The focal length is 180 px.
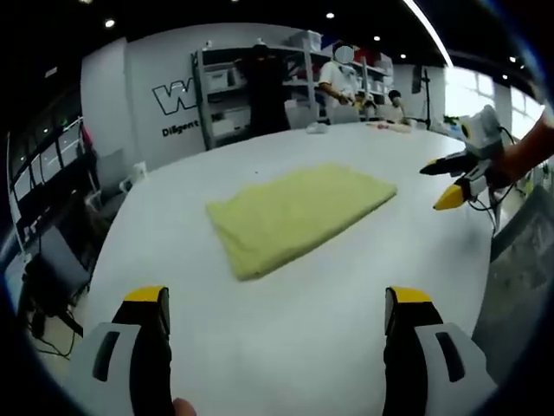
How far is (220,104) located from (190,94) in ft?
1.592

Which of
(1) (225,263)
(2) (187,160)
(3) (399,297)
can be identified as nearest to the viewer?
(3) (399,297)

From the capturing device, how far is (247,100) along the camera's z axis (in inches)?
96.51

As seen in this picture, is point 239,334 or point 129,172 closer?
point 239,334

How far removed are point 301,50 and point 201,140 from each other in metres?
1.953

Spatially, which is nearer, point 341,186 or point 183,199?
point 341,186

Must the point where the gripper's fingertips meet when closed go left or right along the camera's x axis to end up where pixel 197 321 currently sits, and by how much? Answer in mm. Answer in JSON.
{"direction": "left", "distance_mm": 90}

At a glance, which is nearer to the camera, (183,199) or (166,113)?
(183,199)

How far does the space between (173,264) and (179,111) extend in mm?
2557

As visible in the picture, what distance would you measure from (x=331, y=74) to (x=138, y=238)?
1.819m

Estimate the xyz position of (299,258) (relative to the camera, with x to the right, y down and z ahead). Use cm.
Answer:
(2.4, 6.7, 23.6)

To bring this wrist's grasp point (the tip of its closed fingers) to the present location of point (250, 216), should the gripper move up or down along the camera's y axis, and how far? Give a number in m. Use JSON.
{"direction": "up", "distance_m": 0.035}

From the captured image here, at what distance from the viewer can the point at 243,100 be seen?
7.944ft

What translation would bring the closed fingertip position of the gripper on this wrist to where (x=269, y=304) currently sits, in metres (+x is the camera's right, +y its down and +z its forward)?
(-0.009, 0.055, 0.057)

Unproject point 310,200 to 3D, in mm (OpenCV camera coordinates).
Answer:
(57, -13, 349)

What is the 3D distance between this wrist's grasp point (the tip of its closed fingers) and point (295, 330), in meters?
0.077

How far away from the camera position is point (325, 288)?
7.51 inches

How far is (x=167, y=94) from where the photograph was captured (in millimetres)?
1792

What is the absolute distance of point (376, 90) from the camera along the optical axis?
296.5 cm

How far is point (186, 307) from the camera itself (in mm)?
178

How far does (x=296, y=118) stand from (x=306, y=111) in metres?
0.227

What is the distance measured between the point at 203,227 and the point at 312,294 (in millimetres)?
230

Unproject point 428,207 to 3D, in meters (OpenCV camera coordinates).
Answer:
(0.304, 0.000, 0.287)

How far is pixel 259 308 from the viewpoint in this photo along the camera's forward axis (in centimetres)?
17.8

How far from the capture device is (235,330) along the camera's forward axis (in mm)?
155

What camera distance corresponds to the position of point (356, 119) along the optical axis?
1524mm

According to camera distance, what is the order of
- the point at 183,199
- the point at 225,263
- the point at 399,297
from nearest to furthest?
the point at 399,297 → the point at 225,263 → the point at 183,199
